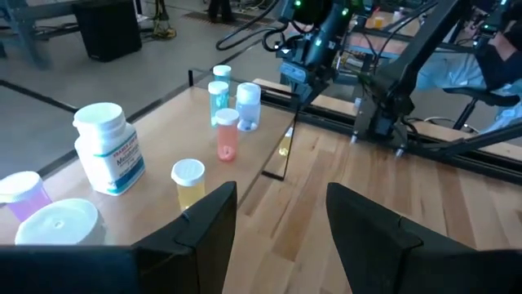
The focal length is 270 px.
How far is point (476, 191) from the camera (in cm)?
53.7
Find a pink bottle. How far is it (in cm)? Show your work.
Pixel: (227, 115)
Opposite edges: (217, 135), (238, 135)
Span in the image = 238 - 217 = 21 px
Physical span ≈ 2.4 cm
Depth = focal length · physical span / span in the image = 270 · 2.4 / 21 = 30.9 cm
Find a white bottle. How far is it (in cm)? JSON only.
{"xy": [106, 144], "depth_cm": 23.4}
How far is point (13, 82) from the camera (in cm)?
231.5
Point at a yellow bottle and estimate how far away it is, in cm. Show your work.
Pixel: (188, 175)
Opposite edges: (177, 186), (203, 179)
Span in the image = √((203 - 177)² + (186 - 179)²) = 27 px
Physical span ≈ 2.3 cm
Depth = focal length · physical span / span in the image = 270 · 2.3 / 27 = 23.0 cm
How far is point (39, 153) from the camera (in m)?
1.722
